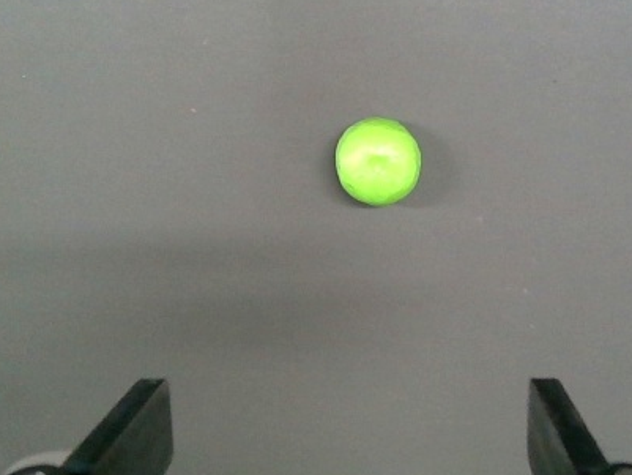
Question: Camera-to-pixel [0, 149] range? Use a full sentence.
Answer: The range from the camera to pixel [0, 149] is 24.6 inches.

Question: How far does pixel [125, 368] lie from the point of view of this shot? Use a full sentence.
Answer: Pixel [125, 368] lies at roughly 26.5 inches from the camera.

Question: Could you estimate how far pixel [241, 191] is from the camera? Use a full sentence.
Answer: Pixel [241, 191] has a depth from the camera of 23.8 inches.

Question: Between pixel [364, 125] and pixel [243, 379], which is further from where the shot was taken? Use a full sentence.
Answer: Comparing how far pixel [243, 379] and pixel [364, 125] are from the camera, the farther is pixel [243, 379].

